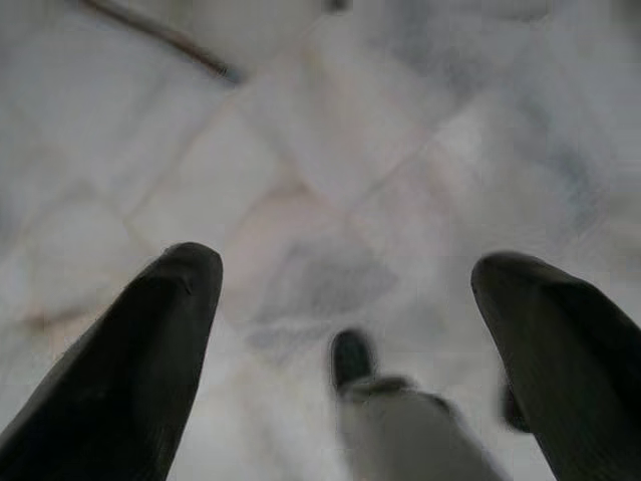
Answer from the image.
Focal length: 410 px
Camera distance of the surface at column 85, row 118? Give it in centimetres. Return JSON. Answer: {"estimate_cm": 78.1}
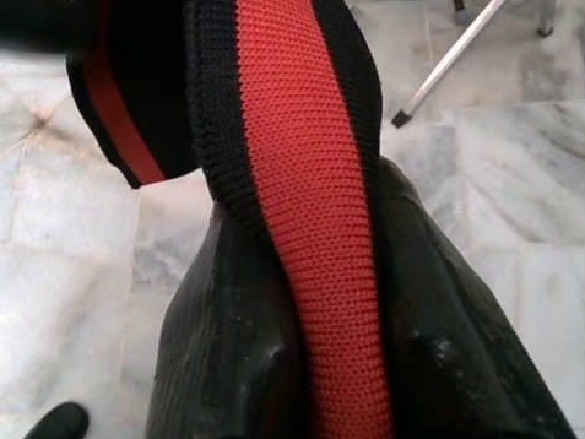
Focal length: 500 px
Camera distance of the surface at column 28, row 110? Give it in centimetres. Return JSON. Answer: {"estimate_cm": 96.1}
